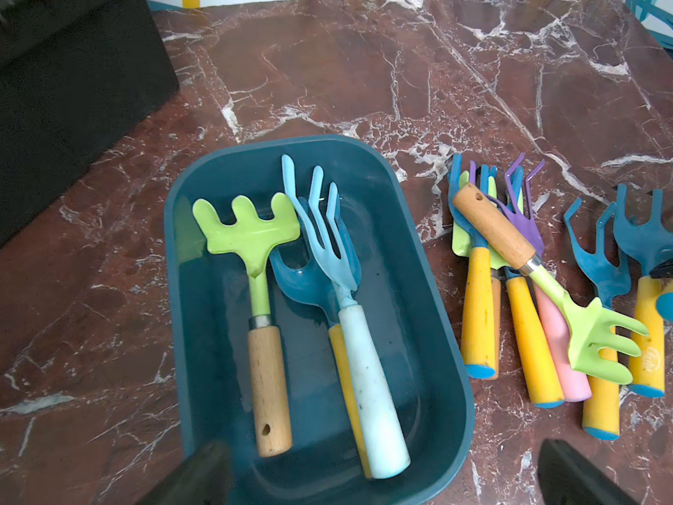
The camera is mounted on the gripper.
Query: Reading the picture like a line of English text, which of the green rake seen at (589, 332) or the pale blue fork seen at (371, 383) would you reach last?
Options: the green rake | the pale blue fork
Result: the green rake
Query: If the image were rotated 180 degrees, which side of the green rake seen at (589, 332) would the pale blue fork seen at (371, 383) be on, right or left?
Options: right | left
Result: right
